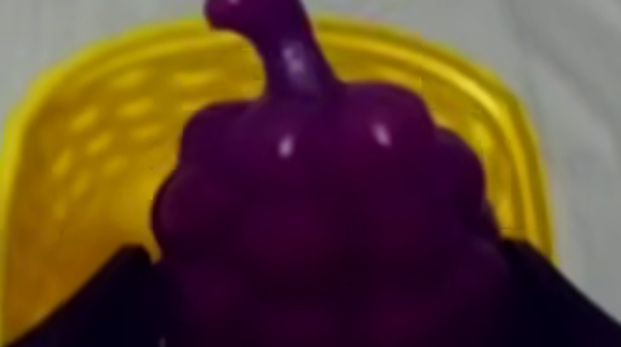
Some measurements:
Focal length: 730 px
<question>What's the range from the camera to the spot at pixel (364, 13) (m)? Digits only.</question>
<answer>0.365</answer>
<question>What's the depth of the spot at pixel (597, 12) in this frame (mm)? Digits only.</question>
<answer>389</answer>
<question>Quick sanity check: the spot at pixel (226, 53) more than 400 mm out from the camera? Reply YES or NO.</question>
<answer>NO</answer>
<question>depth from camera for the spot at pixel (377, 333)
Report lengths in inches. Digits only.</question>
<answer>4.1</answer>
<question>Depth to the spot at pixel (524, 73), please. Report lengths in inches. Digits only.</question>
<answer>14.5</answer>
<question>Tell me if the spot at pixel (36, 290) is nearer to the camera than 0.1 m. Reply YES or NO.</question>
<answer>NO</answer>
